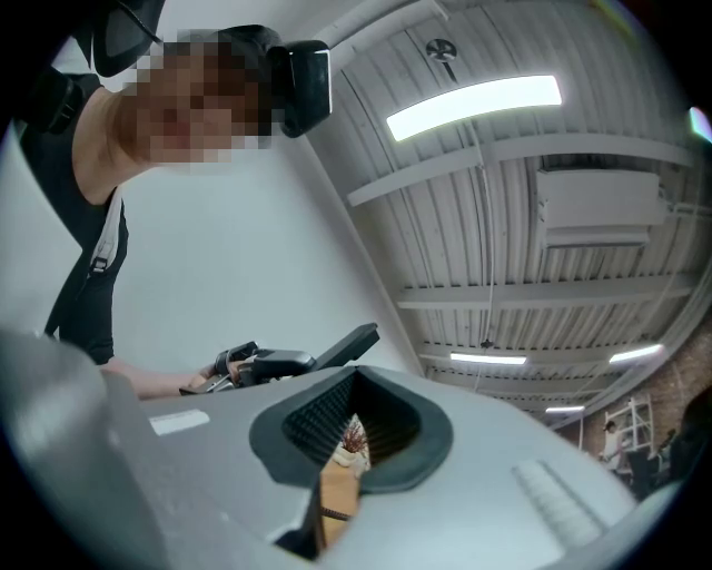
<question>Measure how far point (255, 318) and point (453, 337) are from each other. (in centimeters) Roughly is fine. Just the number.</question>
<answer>335</answer>
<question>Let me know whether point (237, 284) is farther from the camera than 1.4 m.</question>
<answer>no</answer>
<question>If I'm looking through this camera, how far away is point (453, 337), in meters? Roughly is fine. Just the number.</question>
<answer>3.00</answer>
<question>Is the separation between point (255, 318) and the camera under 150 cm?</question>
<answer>yes</answer>
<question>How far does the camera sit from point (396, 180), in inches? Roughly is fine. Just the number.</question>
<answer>56</answer>
